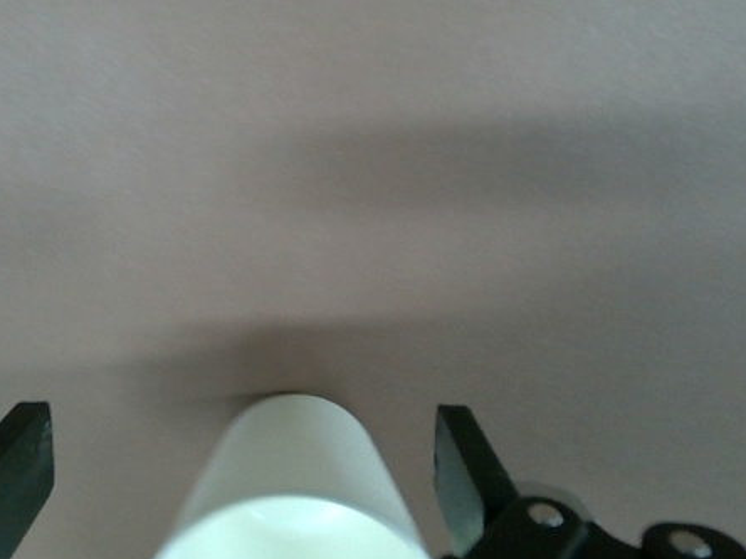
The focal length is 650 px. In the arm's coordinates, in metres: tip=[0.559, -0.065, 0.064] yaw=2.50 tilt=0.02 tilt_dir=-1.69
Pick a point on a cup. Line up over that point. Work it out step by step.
Cup: pixel (288, 499)
Where the gripper would land: (257, 353)
Error right in the picture ≈ 0.011 m
Error up in the picture ≈ -0.009 m
Picture right, in the arm's axes = (cos(yaw), sin(yaw)) = (cos(2.50), sin(2.50)) = (-0.801, 0.598)
Picture up, in the arm's axes = (-sin(yaw), cos(yaw)) = (-0.598, -0.801)
Move = error right × picture right + error up × picture up = 0.011 × (-0.801, 0.598) + (-0.009) × (-0.598, -0.801) = (-0.003, 0.014) m
Goal = tip + move = (0.559, -0.065) + (-0.003, 0.014) = (0.556, -0.051) m
Distance to move = √((-0.003)² + 0.014²) = 0.014 m
Lined up already (within 0.02 m)? 0.014 < 0.02, so yes
